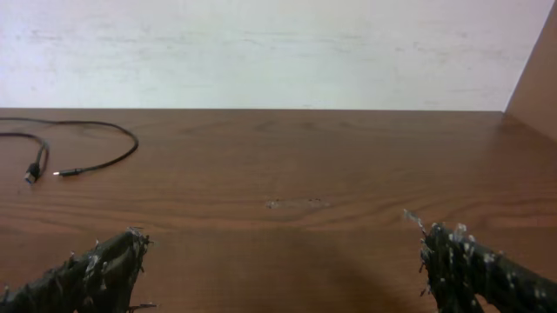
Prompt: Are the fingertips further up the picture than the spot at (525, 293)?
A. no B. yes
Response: B. yes

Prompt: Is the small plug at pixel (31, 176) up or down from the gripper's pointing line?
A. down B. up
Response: A. down

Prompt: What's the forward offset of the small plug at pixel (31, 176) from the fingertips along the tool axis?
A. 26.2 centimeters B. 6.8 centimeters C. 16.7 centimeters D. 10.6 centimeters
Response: A. 26.2 centimeters

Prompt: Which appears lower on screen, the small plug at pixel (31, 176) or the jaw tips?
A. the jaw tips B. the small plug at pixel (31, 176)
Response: A. the jaw tips

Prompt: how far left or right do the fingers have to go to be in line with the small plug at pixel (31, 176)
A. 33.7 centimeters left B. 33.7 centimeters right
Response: A. 33.7 centimeters left

